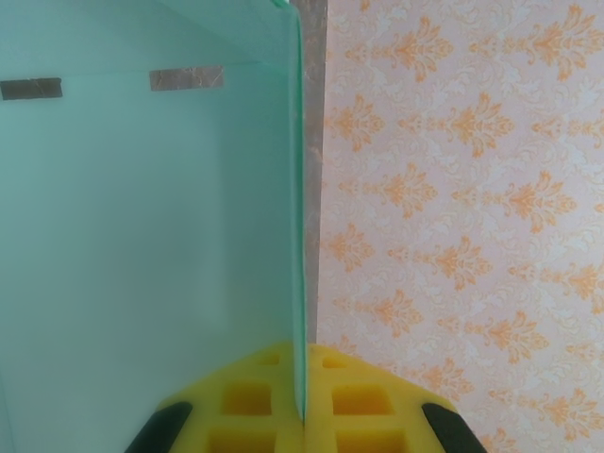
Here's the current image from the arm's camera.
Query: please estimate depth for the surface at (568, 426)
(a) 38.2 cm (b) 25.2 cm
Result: (a)
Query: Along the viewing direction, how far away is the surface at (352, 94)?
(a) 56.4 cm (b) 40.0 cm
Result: (b)
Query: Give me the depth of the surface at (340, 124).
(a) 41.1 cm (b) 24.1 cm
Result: (a)
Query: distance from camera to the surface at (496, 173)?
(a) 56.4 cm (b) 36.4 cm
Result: (b)
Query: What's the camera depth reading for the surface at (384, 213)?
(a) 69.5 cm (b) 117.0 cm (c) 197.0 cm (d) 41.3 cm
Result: (d)
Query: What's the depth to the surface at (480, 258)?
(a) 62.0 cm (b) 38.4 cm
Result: (b)
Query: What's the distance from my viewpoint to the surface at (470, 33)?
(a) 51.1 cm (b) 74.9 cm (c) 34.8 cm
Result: (c)
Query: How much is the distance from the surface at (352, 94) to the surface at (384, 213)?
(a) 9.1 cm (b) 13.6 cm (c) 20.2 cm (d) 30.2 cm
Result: (b)
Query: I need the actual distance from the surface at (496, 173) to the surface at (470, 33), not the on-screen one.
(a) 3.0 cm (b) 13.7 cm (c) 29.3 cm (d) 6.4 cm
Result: (b)
